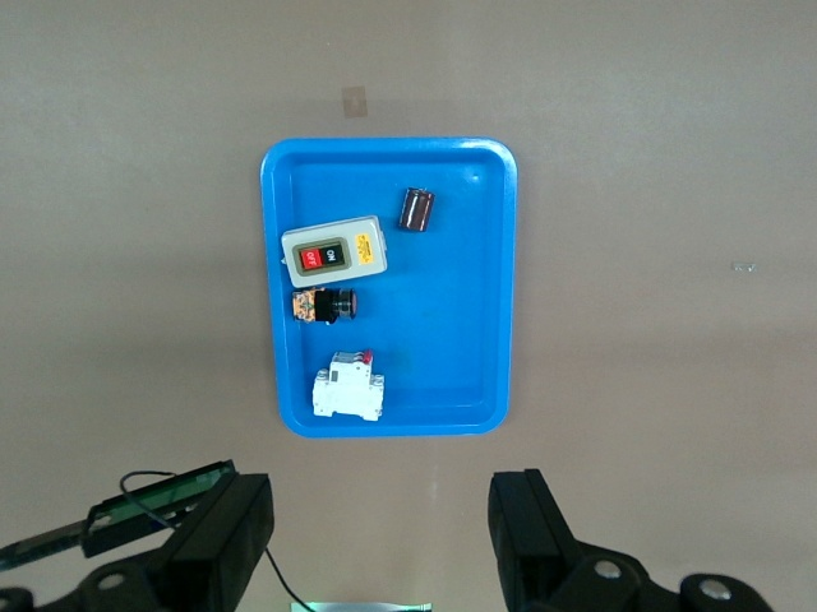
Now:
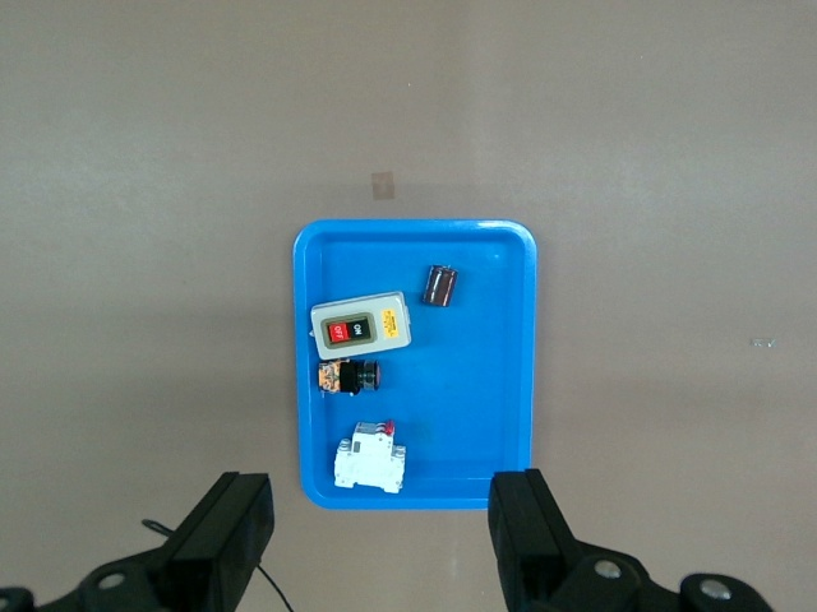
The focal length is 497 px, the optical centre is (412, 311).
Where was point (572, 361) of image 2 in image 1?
[552, 287]
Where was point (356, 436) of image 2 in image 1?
[334, 366]
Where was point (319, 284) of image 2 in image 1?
[290, 209]
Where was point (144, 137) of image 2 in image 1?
[89, 45]
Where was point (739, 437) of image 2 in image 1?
[714, 361]
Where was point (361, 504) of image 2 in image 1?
[341, 432]
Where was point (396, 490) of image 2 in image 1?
[375, 417]
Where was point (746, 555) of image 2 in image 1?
[713, 472]
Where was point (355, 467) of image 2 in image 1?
[333, 396]
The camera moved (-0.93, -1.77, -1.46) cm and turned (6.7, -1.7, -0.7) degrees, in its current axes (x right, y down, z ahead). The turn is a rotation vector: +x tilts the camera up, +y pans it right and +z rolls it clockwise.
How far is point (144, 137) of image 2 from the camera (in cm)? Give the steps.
Match in image 1: (89, 45)
Lens distortion: small
Corrected for the turn = (89, 45) rotated by (-6.7, 1.7, 0.7) degrees = (128, 116)
Disparity in y = 116 - 137 = -21 px
Pixels from centre = 116 - 311 = -195 px
Depth = (focal length * move down - pixels from centre * move ahead) / disparity = (497 * (-1.77) - (-195) * (-1.46)) / (-21) = (-879.69 - 284.7) / (-21) = -1164.39 / (-21) = 55.4 cm
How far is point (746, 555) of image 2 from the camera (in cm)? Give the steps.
Match in image 1: (713, 472)
Lens distortion: small
Corrected for the turn = (713, 472) rotated by (-6.7, 1.7, 0.7) degrees = (746, 547)
Disparity in y = 547 - 555 = -8 px, too small to triangulate
Depth ~ 60.8 cm
